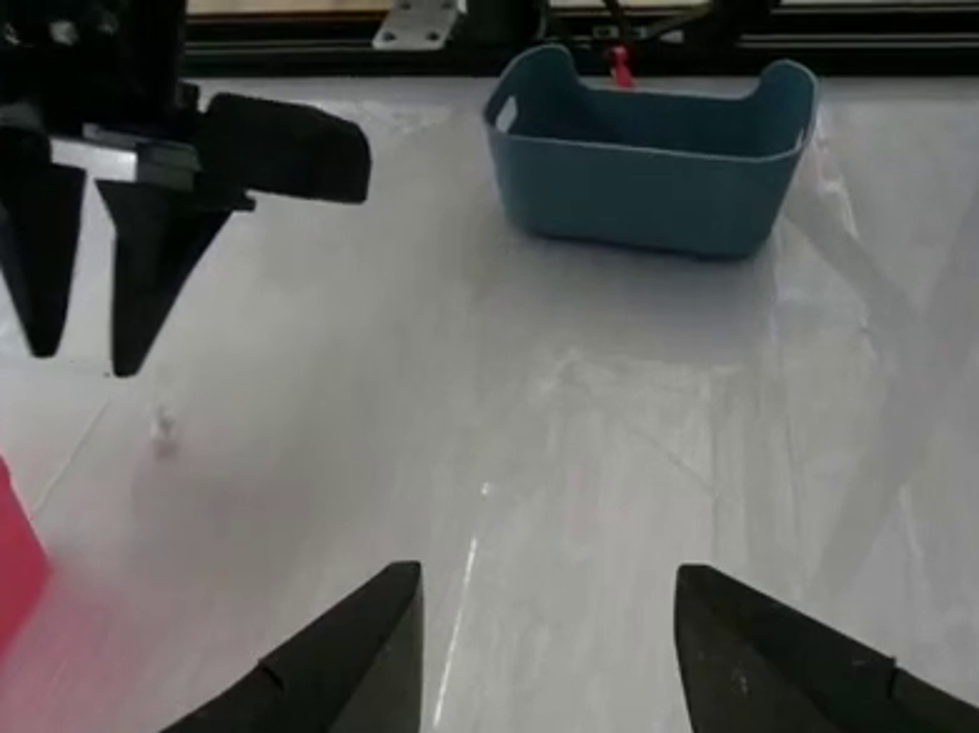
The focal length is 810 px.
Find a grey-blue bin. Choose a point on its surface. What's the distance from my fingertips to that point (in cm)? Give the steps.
Where the fingertips would meet: at (553, 599), depth ≈ 11.0 cm
Grey-blue bin: at (652, 171), depth ≈ 36.5 cm
Forward = object depth - fingertip depth = 36.5 - 11.0 = 25.5 cm
Right of the fingertips ≈ 6.9 cm
Down from the fingertips ≈ -14.9 cm
Distance = √(forward² + right² + down²) = √(25.5² + 6.9² + (-14.9)²) = 30.3 cm
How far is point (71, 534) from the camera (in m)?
0.318
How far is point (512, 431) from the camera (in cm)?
33.7
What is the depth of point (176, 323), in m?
0.399
